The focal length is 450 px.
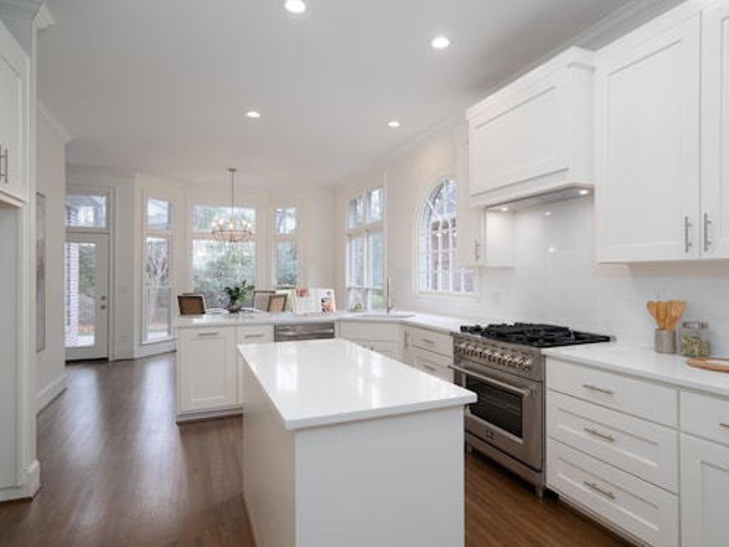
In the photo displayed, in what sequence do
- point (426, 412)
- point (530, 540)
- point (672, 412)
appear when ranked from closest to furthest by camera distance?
point (426, 412) → point (672, 412) → point (530, 540)

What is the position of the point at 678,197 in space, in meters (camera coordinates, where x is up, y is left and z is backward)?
(0.36, -1.49, -2.07)

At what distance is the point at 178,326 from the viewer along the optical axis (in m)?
4.07

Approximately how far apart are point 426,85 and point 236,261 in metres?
5.74

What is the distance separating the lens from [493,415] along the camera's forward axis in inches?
119

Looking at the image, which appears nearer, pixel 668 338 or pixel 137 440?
pixel 668 338

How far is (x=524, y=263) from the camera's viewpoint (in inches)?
140

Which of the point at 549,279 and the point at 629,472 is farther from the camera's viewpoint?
the point at 549,279

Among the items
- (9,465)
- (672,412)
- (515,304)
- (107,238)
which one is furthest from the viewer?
(107,238)

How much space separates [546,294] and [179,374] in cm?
317

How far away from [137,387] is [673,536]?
5.33 metres

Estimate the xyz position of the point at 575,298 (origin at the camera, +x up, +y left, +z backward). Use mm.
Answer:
(-172, -1469, -3077)

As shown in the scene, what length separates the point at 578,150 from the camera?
8.35 feet

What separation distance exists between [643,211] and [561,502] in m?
1.70

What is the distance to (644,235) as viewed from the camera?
2247mm

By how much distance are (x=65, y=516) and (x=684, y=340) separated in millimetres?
3454

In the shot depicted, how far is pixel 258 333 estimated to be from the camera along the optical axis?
431 cm

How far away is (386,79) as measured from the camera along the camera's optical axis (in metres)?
3.64

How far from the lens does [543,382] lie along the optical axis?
102 inches

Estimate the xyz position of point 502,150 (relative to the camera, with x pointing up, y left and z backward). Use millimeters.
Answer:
(852, -959, -3079)

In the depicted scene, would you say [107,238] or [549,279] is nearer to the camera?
[549,279]

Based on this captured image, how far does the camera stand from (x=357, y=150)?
5.81m

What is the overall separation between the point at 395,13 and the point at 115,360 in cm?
652
